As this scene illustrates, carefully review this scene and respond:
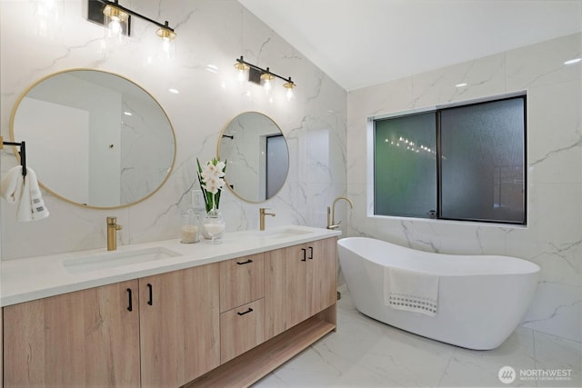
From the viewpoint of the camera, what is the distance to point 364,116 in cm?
354

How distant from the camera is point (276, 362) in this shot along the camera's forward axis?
198cm

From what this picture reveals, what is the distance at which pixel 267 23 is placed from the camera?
260 centimetres

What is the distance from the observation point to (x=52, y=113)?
1.47m

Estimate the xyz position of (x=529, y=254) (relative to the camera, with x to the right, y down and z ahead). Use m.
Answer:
(2.15, 0.55, 2.50)

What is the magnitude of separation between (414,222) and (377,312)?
1.12m

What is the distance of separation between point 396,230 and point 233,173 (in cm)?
205

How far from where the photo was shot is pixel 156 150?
188cm

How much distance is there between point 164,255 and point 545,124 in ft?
10.7

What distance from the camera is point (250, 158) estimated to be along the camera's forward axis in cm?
251

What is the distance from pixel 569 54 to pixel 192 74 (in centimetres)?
310

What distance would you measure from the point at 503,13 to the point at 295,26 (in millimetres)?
1715

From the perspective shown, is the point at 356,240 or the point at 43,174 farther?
the point at 356,240

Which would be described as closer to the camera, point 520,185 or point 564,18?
point 564,18

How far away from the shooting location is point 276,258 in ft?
6.28

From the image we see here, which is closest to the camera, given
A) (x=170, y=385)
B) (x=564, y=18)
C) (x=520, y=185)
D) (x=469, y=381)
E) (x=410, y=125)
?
(x=170, y=385)

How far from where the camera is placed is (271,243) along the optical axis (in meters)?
1.91

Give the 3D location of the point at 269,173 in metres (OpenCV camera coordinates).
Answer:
(-0.20, -0.20, 2.66)

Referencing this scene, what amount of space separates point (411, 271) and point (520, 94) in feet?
6.60

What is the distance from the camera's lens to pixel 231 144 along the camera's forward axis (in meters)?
2.33

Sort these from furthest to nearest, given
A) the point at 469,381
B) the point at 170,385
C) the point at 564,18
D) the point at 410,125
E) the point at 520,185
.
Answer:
the point at 410,125 → the point at 520,185 → the point at 564,18 → the point at 469,381 → the point at 170,385

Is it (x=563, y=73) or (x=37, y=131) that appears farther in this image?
(x=563, y=73)

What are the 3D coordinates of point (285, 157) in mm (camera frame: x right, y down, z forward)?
(-50, -367, 2801)
